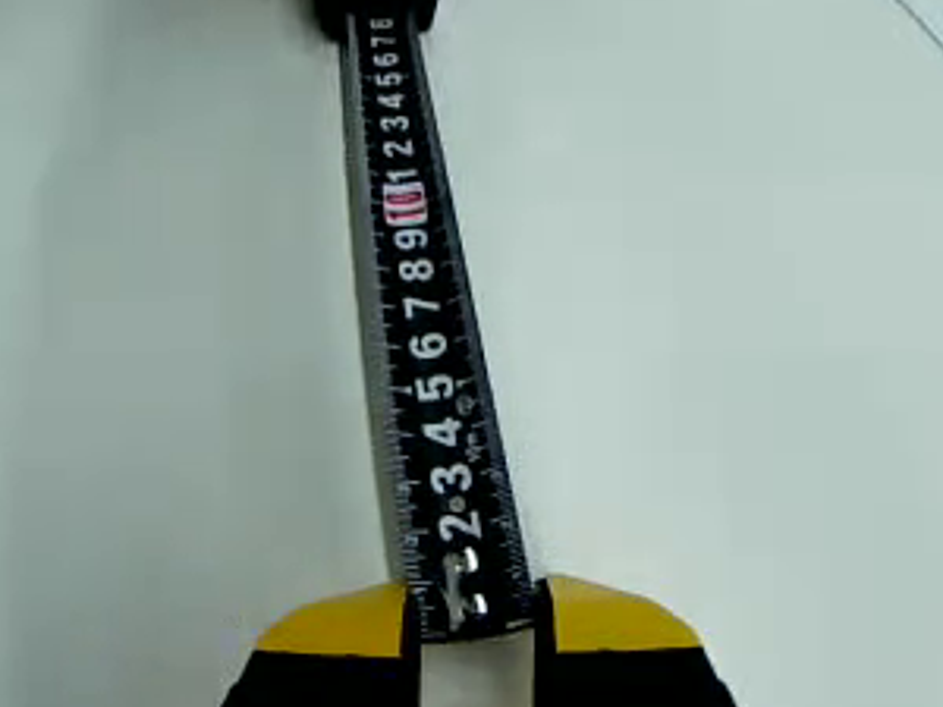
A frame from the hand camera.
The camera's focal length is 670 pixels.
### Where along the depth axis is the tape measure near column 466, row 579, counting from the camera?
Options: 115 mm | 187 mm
115 mm

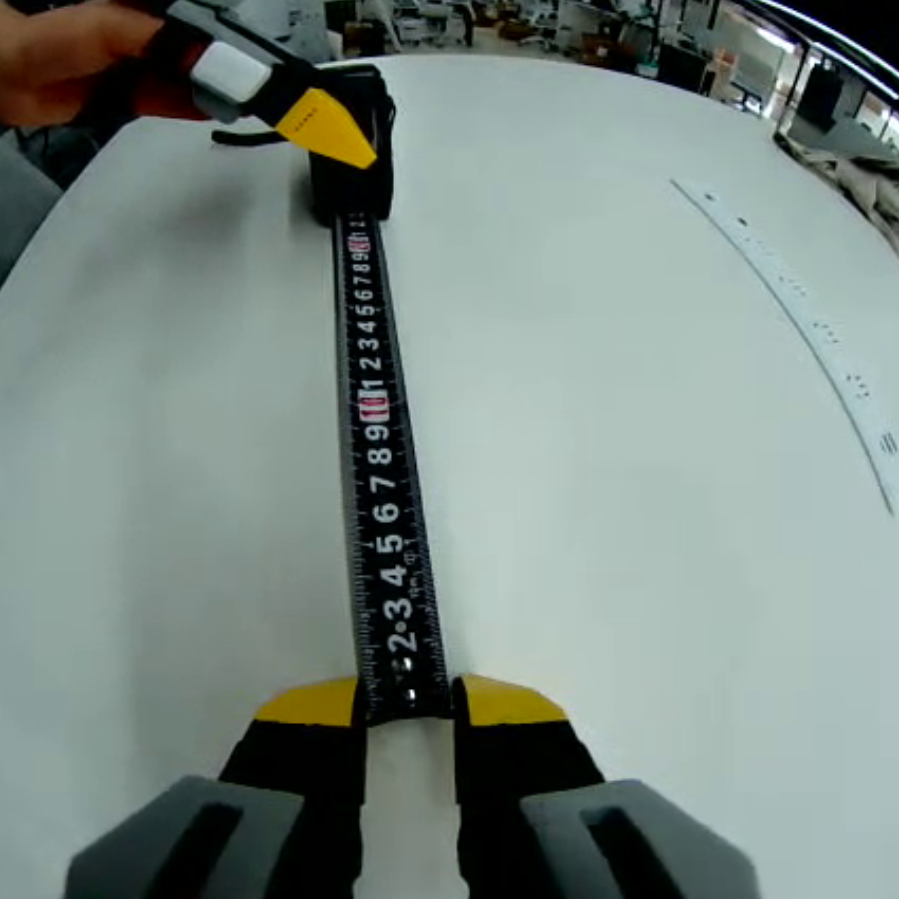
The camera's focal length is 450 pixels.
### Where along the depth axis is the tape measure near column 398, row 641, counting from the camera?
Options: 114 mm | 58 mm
114 mm

